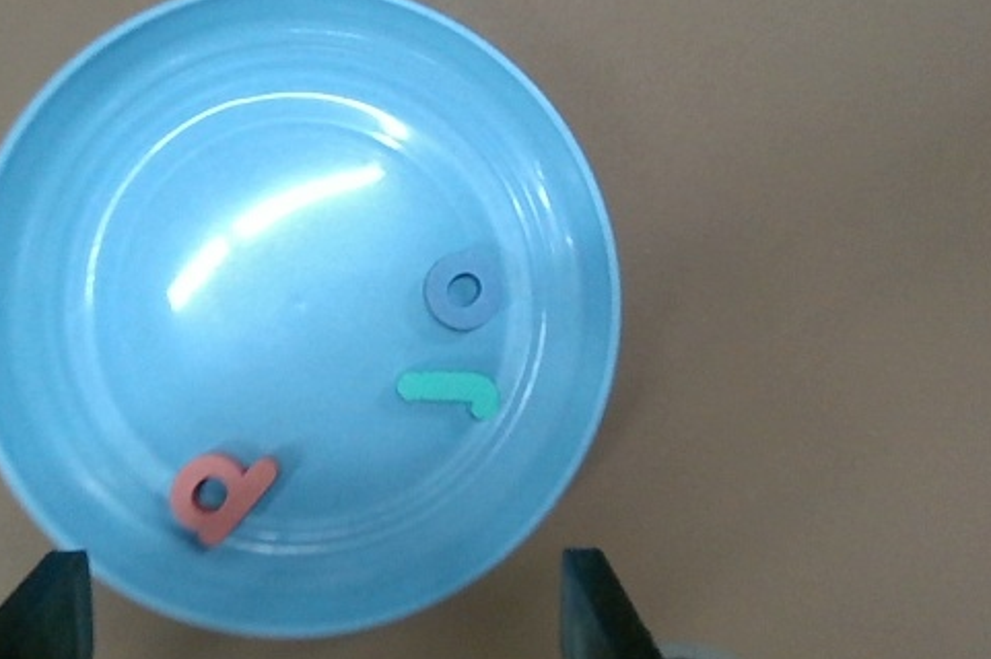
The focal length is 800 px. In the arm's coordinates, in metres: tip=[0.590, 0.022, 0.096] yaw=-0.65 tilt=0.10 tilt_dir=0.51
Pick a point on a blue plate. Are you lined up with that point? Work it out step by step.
Blue plate: pixel (219, 213)
Going straight down, the gripper lands at: (336, 460)
Offset right in the picture ≈ -0.036 m
Offset up in the picture ≈ 0.079 m
Picture right, in the arm's axes = (cos(yaw), sin(yaw)) = (cos(-0.65), sin(-0.65)) = (0.796, -0.605)
Picture up, in the arm's axes = (-sin(yaw), cos(yaw)) = (0.605, 0.796)
Move = offset right × picture right + offset up × picture up = -0.036 × (0.796, -0.605) + 0.079 × (0.605, 0.796) = (0.019, 0.085) m
Goal = tip + move = (0.590, 0.022) + (0.019, 0.085) = (0.609, 0.107) m
Distance to move = √(0.019² + 0.085²) = 0.087 m
Lined up (within 0.02 m)? 0.087 ≥ 0.02, so no
